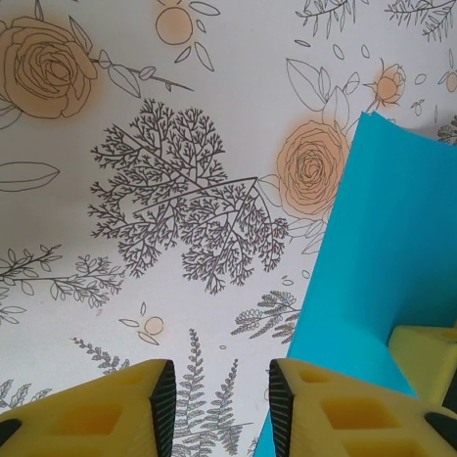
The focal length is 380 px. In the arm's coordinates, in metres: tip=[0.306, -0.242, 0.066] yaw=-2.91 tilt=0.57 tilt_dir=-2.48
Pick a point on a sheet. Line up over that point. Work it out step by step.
Sheet: pixel (408, 235)
Where the gripper would land: (149, 304)
Offset right in the image ≈ 0.137 m
Offset up in the image ≈ 0.009 m
Image right, in the arm's axes = (cos(yaw), sin(yaw)) = (cos(-2.91), sin(-2.91)) = (-0.973, -0.230)
Image up, in the arm's axes = (-sin(yaw), cos(yaw)) = (0.230, -0.973)
Move = offset right × image right + offset up × image up = 0.137 × (-0.973, -0.230) + 0.009 × (0.230, -0.973) = (-0.131, -0.040) m
Goal = tip + move = (0.306, -0.242) + (-0.131, -0.040) = (0.175, -0.282) m
Distance to move = √((-0.131)² + (-0.040)²) = 0.137 m
Lined up before the move (within 0.02 m)? 0.137 ≥ 0.02, so no
